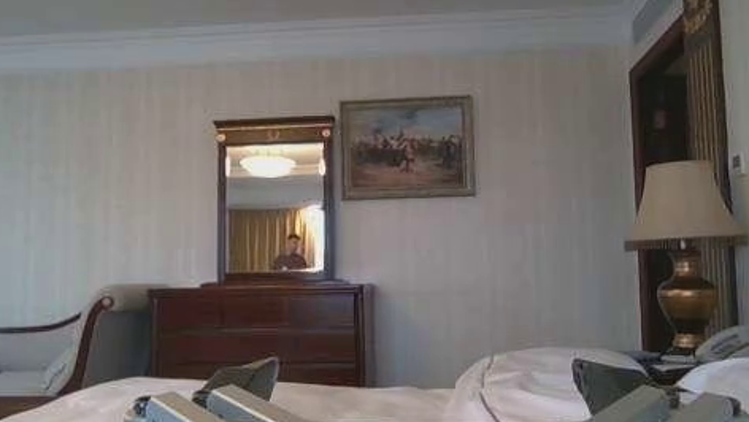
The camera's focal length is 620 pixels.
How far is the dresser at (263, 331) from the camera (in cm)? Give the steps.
Real size ≈ 113.1 cm
Edge pixels: (153, 328), (370, 335)
Apparent size = √((370 − 153)² + (335 − 328)²) = 217 px
Distance from the camera = focal length × real size / apparent size = 620 × 113.1 / 217 = 323.1 cm
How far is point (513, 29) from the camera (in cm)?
362.9
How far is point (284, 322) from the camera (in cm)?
315.2
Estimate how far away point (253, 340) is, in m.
3.156
